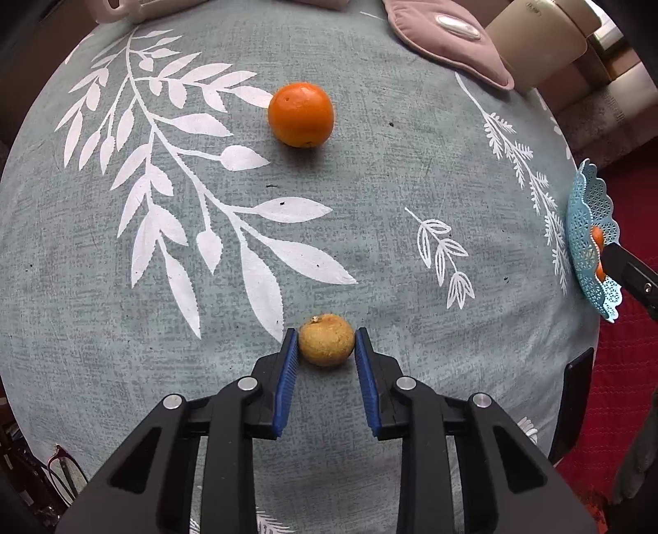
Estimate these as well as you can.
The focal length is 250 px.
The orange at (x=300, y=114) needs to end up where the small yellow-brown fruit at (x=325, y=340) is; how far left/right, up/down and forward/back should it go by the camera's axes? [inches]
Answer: 0.5 in right / 4.4 in down / 0.0 in back.
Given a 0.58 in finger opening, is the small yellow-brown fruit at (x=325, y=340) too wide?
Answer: Yep.
